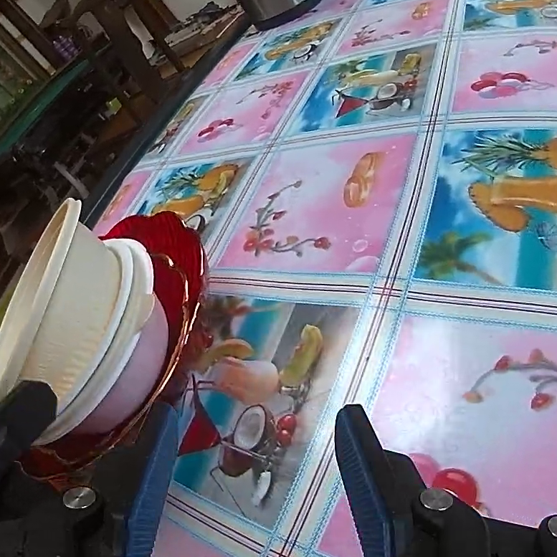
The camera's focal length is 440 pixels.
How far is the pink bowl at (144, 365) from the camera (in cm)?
24.2
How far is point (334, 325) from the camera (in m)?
0.235
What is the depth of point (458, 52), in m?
0.307
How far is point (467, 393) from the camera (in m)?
0.177
